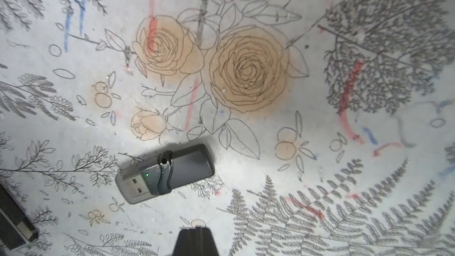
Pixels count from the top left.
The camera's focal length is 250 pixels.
To grasp the grey usb flash drive located at (179, 167), what opening width is needed? (Unit: meters)
Answer:
0.020
If I'm looking through this camera, how far away is the grey usb flash drive located at (179, 167)? (Unit: meters)
Answer:
0.128
So how long's the grey usb flash drive located at (179, 167)? (Unit: meters)
Answer:
0.054
